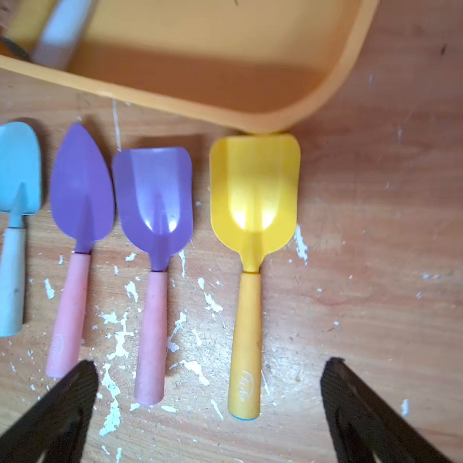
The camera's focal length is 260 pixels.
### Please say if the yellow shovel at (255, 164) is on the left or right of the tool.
right

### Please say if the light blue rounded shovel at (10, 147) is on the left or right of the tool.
left

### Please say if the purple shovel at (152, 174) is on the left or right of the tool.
left

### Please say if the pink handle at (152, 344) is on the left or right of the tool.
left

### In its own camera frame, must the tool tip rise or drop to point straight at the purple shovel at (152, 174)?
up

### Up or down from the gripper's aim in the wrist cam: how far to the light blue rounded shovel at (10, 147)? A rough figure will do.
4 centimeters up

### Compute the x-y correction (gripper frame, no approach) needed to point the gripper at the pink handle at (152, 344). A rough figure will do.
5 centimeters left, 10 centimeters down

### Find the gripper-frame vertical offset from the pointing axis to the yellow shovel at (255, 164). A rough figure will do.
4 centimeters up

